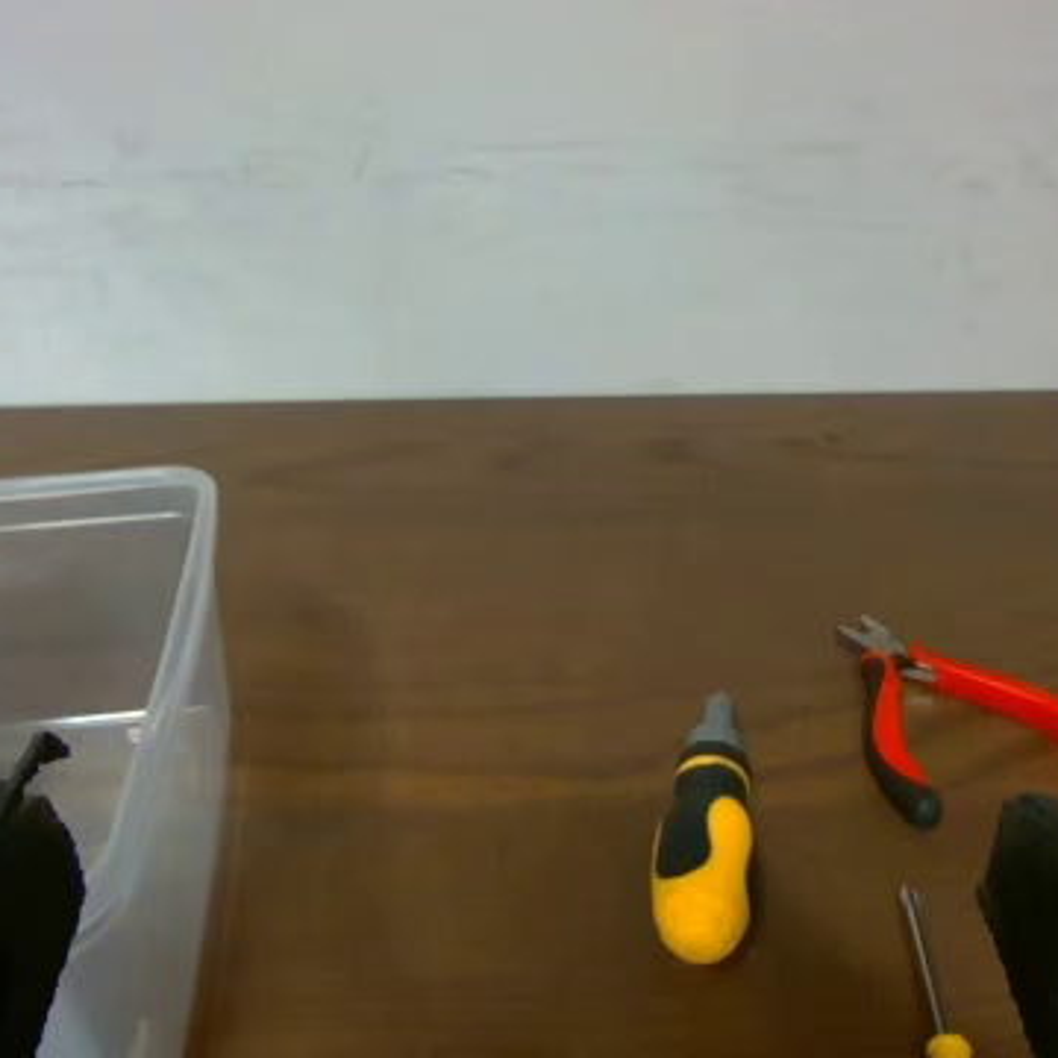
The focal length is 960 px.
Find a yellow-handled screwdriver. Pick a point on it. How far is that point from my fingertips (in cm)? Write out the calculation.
Where the fingertips would meet: at (521, 875), depth ≈ 9.5 cm
Yellow-handled screwdriver: at (703, 833), depth ≈ 27.3 cm
Forward = object depth - fingertip depth = 27.3 - 9.5 = 17.8 cm
Right of the fingertips ≈ 5.2 cm
Down from the fingertips ≈ 5.3 cm
Straight-line distance = √(forward² + right² + down²) = √(17.8² + 5.2² + 5.3²) = 19.3 cm
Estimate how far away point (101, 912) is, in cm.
18.5
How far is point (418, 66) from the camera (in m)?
0.51
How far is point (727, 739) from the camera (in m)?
0.33
